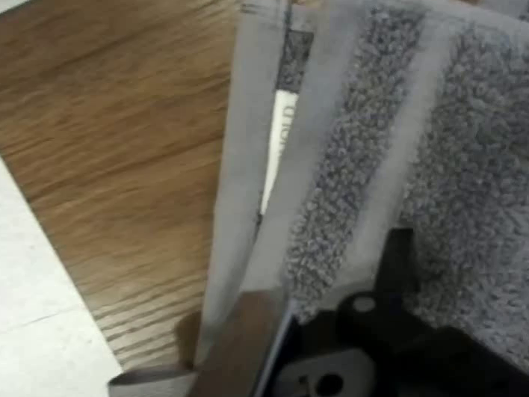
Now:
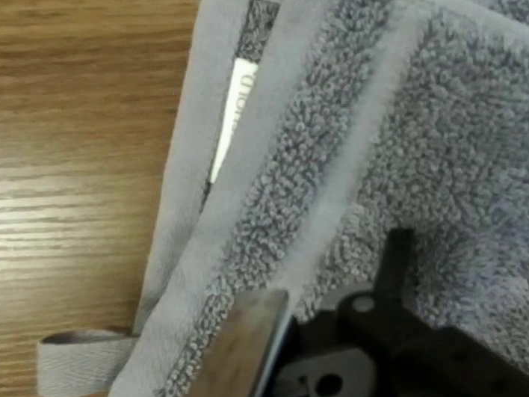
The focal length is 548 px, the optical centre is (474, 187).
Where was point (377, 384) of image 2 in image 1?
on the gripper
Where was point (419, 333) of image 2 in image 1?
on the gripper
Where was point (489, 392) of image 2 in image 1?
on the gripper
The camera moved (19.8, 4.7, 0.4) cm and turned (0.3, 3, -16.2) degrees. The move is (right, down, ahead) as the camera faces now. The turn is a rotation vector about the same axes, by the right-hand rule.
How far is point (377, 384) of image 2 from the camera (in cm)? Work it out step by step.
Match in image 1: it moves with the camera, so can't triangulate
Estimated depth ~ 11.0 cm
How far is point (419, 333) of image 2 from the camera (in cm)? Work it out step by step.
Match in image 1: it moves with the camera, so can't triangulate
Estimated depth ~ 10.0 cm
